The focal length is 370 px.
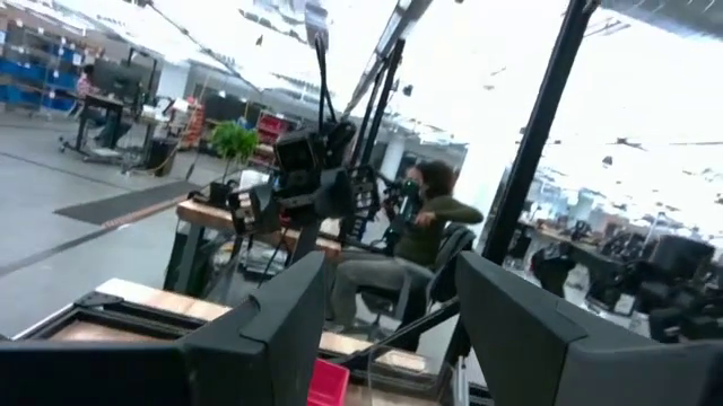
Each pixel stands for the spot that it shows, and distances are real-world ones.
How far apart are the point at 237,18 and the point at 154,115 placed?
1893 millimetres

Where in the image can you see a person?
[412, 230]

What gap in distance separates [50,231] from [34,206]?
61.4 cm

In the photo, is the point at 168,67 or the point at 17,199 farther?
the point at 168,67

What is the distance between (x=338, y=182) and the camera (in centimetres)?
47.1

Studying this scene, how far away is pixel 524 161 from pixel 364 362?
1.705 ft

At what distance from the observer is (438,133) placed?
4.830m

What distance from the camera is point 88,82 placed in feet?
17.377

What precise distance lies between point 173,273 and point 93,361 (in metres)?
2.558

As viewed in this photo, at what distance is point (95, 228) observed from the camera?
3.325 m

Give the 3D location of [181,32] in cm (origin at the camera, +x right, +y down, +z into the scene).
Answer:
(-261.6, -249.5, 519.6)

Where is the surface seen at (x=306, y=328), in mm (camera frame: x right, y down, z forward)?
(-12, 27, 79)

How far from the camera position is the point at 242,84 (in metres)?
5.274

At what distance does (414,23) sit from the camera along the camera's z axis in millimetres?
2766

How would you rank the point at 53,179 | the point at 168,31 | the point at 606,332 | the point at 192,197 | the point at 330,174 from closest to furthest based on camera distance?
the point at 606,332 → the point at 330,174 → the point at 192,197 → the point at 53,179 → the point at 168,31

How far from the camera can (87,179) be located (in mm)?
4571

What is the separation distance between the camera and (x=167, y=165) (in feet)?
18.259

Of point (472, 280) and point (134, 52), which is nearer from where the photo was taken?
point (472, 280)
